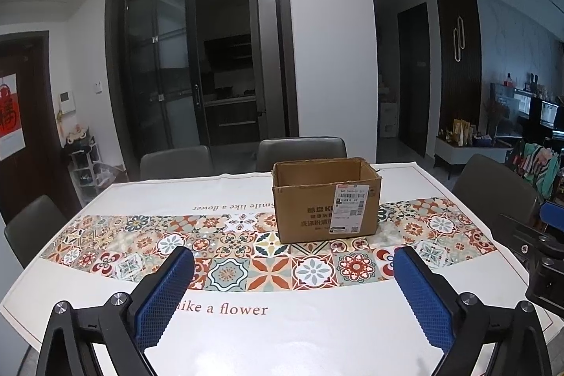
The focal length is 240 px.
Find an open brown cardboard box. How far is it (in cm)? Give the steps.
Pixel: (326, 201)
Endpoints: (274, 204), (380, 194)
Apparent size = √((380 − 274)² + (204 − 194)²) = 106 px
Physical size ≈ 23.4 cm
Distance = focal length × physical size / apparent size = 240 × 23.4 / 106 = 53.0 cm
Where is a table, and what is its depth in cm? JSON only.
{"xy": [257, 345], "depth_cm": 32.4}
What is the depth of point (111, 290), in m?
0.40
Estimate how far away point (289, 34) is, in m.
1.44
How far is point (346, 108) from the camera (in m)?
1.66
